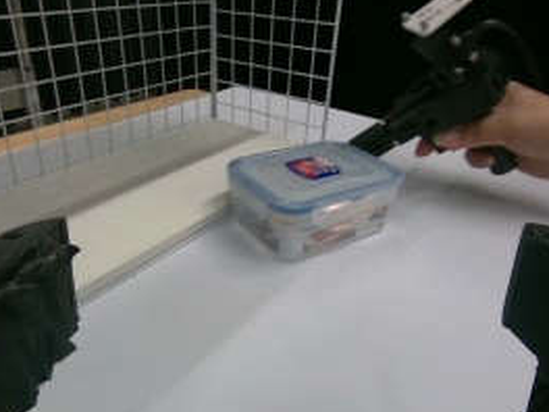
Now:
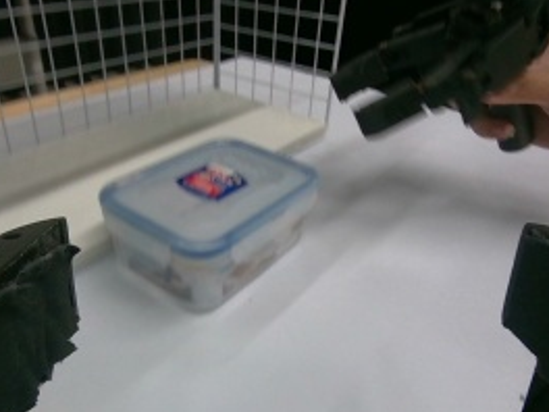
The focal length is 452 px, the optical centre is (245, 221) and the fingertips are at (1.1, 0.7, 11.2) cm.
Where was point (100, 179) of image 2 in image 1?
[106, 209]
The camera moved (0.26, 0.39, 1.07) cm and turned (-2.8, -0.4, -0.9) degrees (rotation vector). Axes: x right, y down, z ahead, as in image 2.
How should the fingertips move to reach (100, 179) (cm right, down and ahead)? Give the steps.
Match in image 1: (106, 209)
Lens distortion: small
Corrected for the turn = (106, 209) rotated by (2.8, 0.4, 0.9) degrees = (109, 185)
Parallax in x = 109 - 100 = 9 px, too small to triangulate
Estimated depth ~ 34.6 cm
Right of the camera = (x - centre x) * depth / focal length = (100 - 245) * 34.6 / 452 = -11.1 cm
Down from the camera = (y - centre y) * depth / focal length = (179 - 221) * 34.6 / 452 = -3.2 cm
From the fingertips = (right, down, depth) - fingertips = (-11.1, -3.2, 34.6) - (1.1, 0.7, 11.2) = (-12.2, -3.9, 23.4) cm
Between the fingers? no
